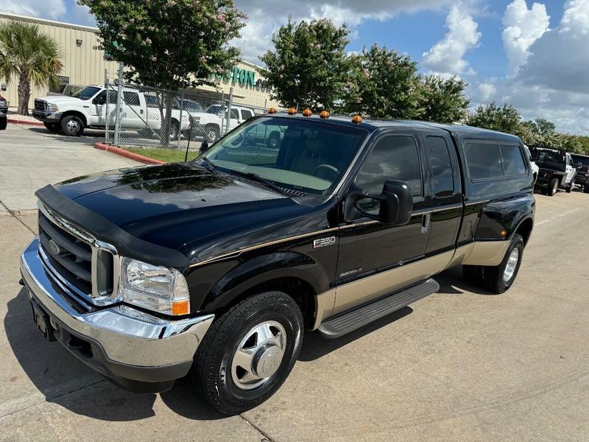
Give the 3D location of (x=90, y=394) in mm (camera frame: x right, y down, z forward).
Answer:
(-1303, 1109, 2986)

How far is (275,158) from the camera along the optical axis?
3.84m

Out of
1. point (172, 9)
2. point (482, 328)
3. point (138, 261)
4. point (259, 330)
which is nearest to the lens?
point (138, 261)

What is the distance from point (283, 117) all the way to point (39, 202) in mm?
2091

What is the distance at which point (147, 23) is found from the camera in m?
13.0

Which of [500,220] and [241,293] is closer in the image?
[241,293]

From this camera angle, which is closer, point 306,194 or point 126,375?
point 126,375

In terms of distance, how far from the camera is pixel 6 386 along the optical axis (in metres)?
2.93

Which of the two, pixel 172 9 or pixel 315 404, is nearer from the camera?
pixel 315 404

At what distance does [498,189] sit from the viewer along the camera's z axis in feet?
17.2

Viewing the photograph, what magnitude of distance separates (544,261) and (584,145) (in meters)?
69.5

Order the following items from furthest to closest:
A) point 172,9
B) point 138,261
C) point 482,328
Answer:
point 172,9
point 482,328
point 138,261

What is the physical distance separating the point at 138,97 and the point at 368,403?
15.3m

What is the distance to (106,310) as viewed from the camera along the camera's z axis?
97.2 inches

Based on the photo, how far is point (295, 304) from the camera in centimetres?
304

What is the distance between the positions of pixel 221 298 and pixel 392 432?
1408mm

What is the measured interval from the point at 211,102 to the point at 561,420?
624 inches

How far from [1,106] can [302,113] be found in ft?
47.2

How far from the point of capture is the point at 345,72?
1611 centimetres

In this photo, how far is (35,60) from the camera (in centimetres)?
2022

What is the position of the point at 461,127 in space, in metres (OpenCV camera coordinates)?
(1.82, -1.02, 5.07)

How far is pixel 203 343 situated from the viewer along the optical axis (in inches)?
102

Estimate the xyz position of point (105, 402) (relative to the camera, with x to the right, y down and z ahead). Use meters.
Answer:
(-1.19, 1.14, 2.93)
